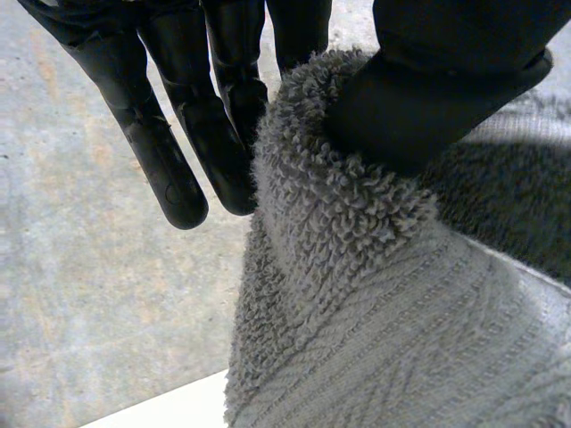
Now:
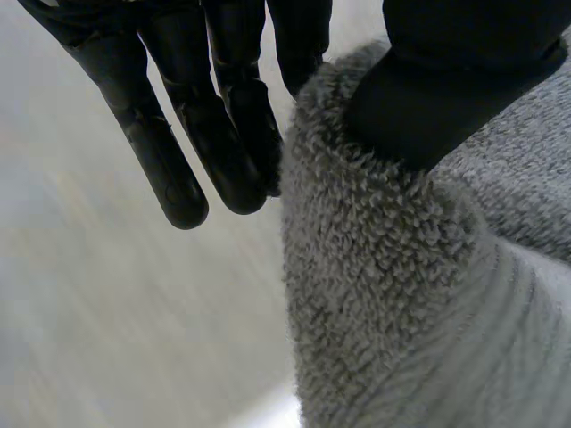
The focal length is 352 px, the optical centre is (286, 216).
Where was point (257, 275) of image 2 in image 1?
[244, 250]
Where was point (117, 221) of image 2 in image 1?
[132, 178]
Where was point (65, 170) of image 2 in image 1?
[98, 126]
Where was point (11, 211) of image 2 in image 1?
[48, 151]
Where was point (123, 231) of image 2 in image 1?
[136, 187]
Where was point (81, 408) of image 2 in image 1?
[71, 329]
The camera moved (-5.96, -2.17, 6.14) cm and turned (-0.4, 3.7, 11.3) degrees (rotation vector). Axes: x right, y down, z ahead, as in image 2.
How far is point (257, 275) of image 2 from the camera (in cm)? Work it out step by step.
In image 1: (244, 250)
Lens distortion: small
Without the rotation = (244, 250) rotated by (0.4, -3.7, -11.3) degrees = (228, 258)
Shift in x = 228 - 257 = -29 px
Pixels from centre = 228 - 286 = -58 px
Depth = (focal length * move right - pixels from centre * move ahead) / shift = (352 * (-5.96) - (-58) * 6.14) / (-29) = (-2097.92 - (-356.12)) / (-29) = -1741.8 / (-29) = 60.1 cm
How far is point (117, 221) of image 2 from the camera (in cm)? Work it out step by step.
In image 1: (132, 178)
Lens distortion: small
Without the rotation = (132, 178) rotated by (0.4, -3.7, -11.3) degrees = (99, 208)
Shift in x = 99 - 117 = -18 px
Pixels from centre = 99 - 286 = -187 px
Depth = (focal length * move right - pixels from centre * move ahead) / shift = (352 * (-5.96) - (-187) * 6.14) / (-18) = (-2097.92 - (-1148.18)) / (-18) = -949.74 / (-18) = 52.8 cm
